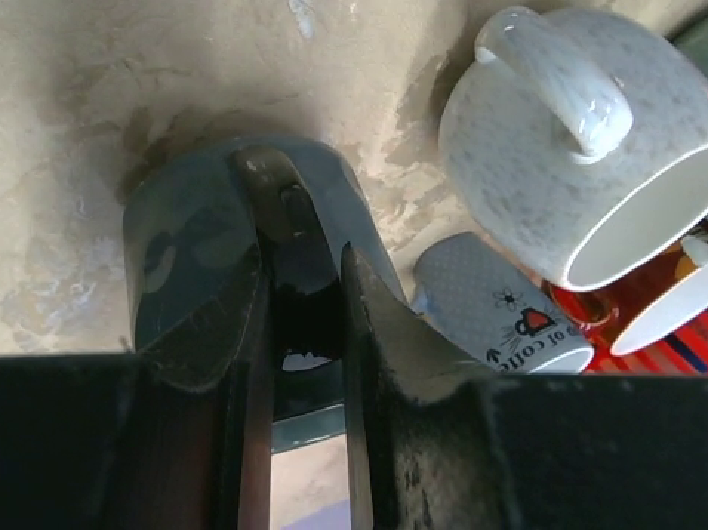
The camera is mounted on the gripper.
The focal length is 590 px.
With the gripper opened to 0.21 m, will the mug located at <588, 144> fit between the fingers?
yes
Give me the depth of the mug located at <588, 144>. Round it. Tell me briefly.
Roughly 0.16 m from the viewpoint.
